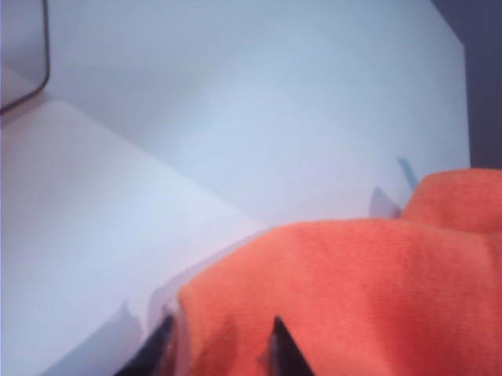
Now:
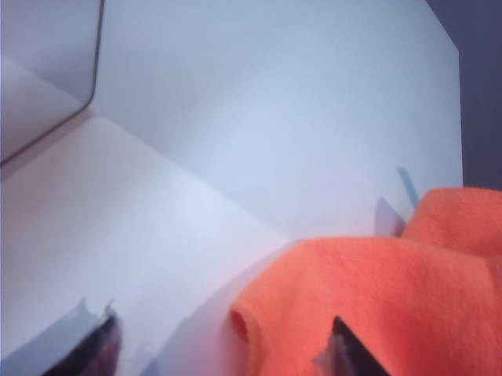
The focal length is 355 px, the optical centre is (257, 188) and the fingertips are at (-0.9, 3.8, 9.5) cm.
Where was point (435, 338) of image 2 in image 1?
[429, 323]
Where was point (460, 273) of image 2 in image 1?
[455, 252]
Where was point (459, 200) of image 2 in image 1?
[454, 183]
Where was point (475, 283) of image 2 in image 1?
[472, 261]
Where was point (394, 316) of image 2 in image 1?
[383, 302]
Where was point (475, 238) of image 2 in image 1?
[474, 220]
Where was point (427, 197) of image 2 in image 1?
[423, 182]
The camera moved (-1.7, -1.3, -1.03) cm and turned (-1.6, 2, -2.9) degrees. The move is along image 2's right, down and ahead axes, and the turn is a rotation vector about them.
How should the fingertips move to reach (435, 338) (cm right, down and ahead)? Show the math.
Match in image 1: (429, 323)
Lens distortion: small
Corrected for the turn = (429, 323) rotated by (1.6, -2, 2.9) degrees = (406, 318)
Parallax in x = 406 - 435 = -29 px
Pixels from centre = 406 - 257 = 149 px
Depth = (focal length * move right - pixels from centre * move ahead) / parallax = (355 * (-1.7) - 149 * (-1.03)) / (-29) = (-603.5 - (-153.47)) / (-29) = -450.03 / (-29) = 15.5 cm
Right of the camera = (x - centre x) * depth / focal length = (435 - 257) * 15.5 / 355 = 7.8 cm
Down from the camera = (y - centre y) * depth / focal length = (338 - 188) * 15.5 / 355 = 6.5 cm
Offset = (right, down, depth) - fingertips = (7.8, 6.5, 15.5) - (-0.9, 3.8, 9.5) = (8.7, 2.7, 6.0) cm
Between the fingers? no
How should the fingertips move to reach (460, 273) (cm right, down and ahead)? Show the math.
Match in image 1: (455, 252)
Lens distortion: small
Corrected for the turn = (455, 252) rotated by (1.6, -2, 2.9) degrees = (435, 250)
Parallax in x = 435 - 460 = -25 px
Pixels from centre = 435 - 257 = 178 px
Depth = (focal length * move right - pixels from centre * move ahead) / parallax = (355 * (-1.7) - 178 * (-1.03)) / (-25) = (-603.5 - (-183.34)) / (-25) = -420.16 / (-25) = 16.8 cm
Right of the camera = (x - centre x) * depth / focal length = (460 - 257) * 16.8 / 355 = 9.6 cm
Down from the camera = (y - centre y) * depth / focal length = (273 - 188) * 16.8 / 355 = 4.0 cm
Offset = (right, down, depth) - fingertips = (9.6, 4.0, 16.8) - (-0.9, 3.8, 9.5) = (10.5, 0.2, 7.3) cm
Between the fingers? no
